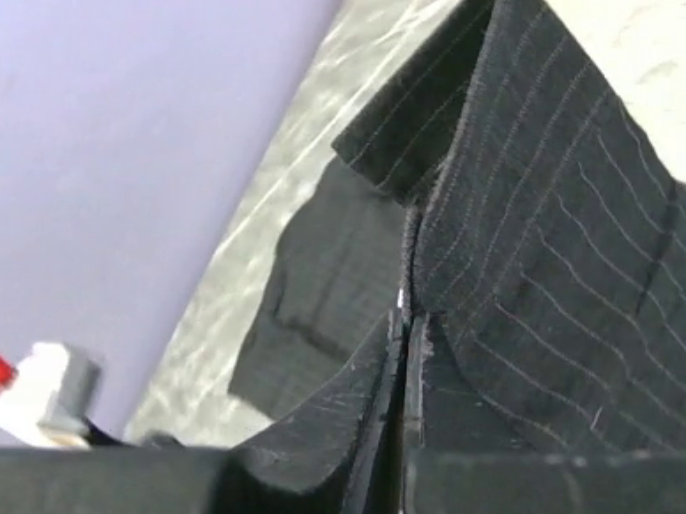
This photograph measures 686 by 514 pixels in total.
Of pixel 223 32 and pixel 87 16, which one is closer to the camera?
pixel 87 16

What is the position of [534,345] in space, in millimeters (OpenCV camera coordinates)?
(49, 22, 172)

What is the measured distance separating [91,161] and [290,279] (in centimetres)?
21.6

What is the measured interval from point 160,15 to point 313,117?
17.9 centimetres

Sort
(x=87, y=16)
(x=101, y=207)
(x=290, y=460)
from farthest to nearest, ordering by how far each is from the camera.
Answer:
(x=101, y=207)
(x=87, y=16)
(x=290, y=460)

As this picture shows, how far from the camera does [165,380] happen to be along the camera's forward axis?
2.519 ft

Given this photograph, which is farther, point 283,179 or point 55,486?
point 283,179

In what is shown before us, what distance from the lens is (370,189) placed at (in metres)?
0.662

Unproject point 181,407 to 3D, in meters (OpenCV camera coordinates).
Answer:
(-0.162, 0.153, 0.736)

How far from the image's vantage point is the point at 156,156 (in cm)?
72.5

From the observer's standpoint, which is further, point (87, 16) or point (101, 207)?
point (101, 207)

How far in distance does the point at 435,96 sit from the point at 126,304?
629 mm

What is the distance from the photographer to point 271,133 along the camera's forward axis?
2.638 feet

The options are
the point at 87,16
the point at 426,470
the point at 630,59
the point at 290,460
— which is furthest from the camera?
the point at 87,16

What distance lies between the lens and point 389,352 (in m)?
0.118

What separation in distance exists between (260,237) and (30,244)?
8.29 inches

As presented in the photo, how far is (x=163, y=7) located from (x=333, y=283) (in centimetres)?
31.1

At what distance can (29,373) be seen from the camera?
376 mm

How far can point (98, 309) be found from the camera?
28.88 inches

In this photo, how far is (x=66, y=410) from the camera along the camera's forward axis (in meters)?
0.376

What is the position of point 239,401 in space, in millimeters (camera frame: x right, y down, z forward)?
(-97, 138, 686)

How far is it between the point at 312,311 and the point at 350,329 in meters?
0.055

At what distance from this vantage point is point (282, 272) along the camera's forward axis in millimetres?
703
